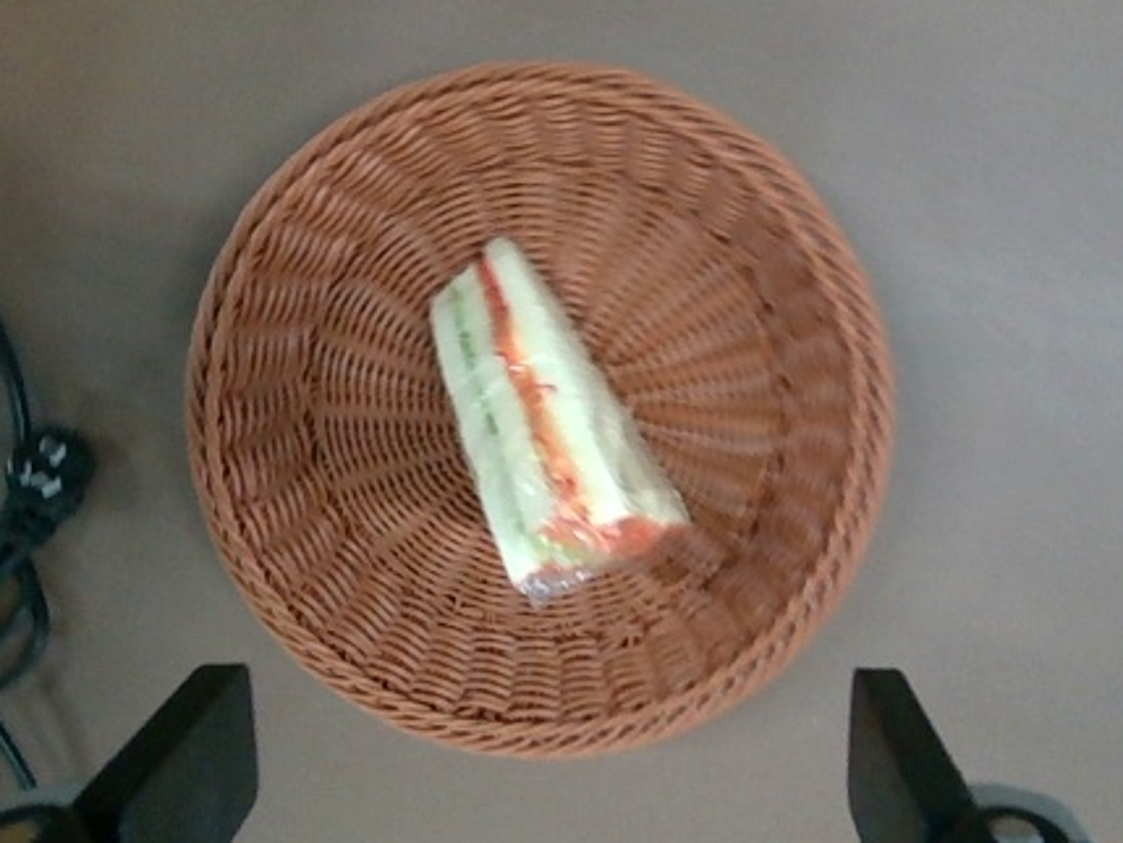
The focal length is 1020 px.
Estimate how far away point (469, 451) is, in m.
0.387
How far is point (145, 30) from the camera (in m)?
0.458
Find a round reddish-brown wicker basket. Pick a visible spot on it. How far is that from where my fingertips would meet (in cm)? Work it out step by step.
Where the fingertips would meet: at (560, 682), depth ~ 16.3 cm
Round reddish-brown wicker basket: at (315, 501), depth ~ 46.5 cm
Forward = object depth - fingertip depth = 46.5 - 16.3 = 30.2 cm
Right of the fingertips ~ -13.5 cm
Down from the fingertips ~ 1.4 cm
Distance = sqrt(forward**2 + right**2 + down**2) = sqrt(30.2**2 + (-13.5)**2 + 1.4**2) = 33.1 cm
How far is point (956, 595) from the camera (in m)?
0.478
